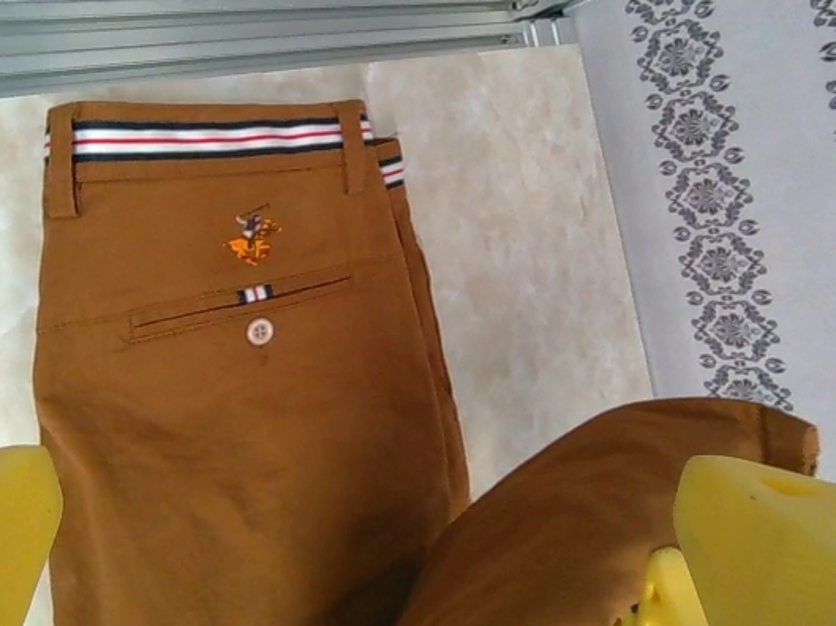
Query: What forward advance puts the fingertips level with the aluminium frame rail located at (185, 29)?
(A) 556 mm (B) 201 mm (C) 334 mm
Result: (C) 334 mm
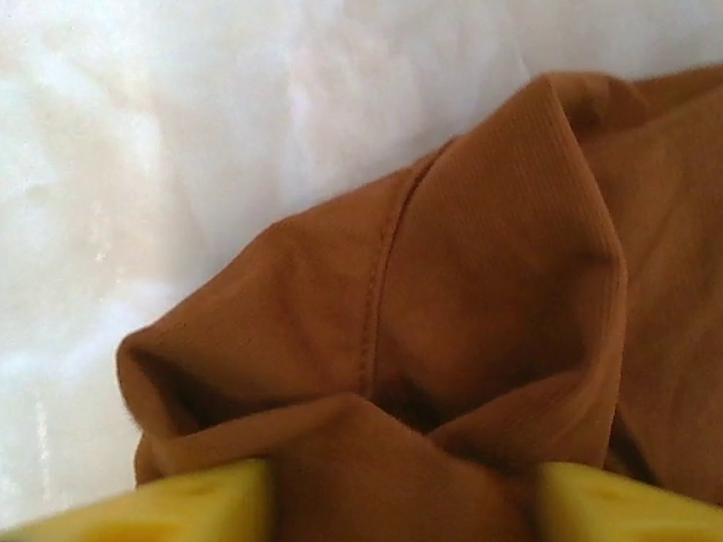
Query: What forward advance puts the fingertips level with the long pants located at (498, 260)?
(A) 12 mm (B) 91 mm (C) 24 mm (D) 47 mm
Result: (C) 24 mm
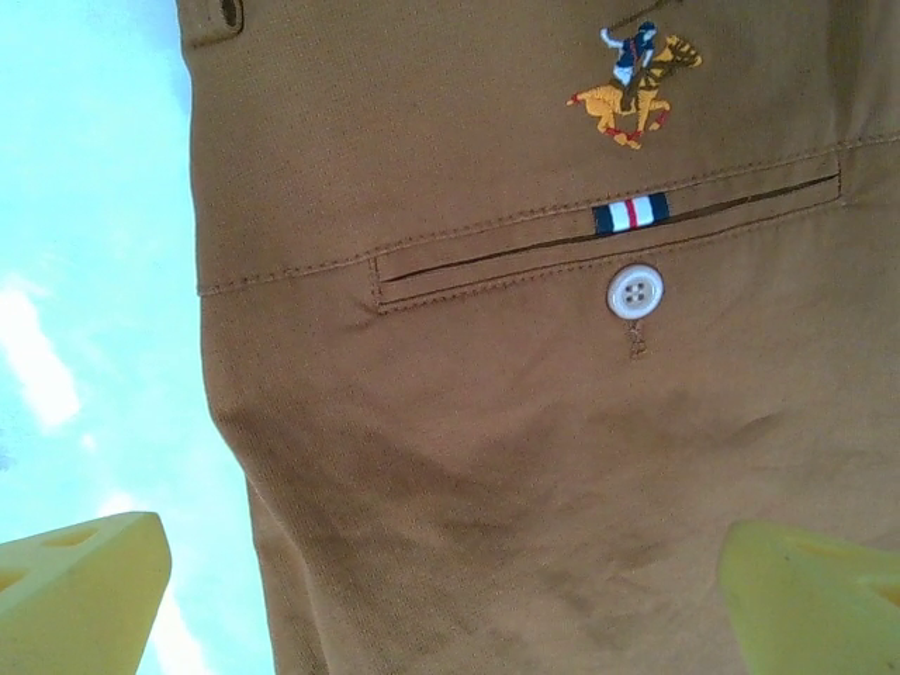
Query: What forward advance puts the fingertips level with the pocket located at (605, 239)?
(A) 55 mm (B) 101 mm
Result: (B) 101 mm
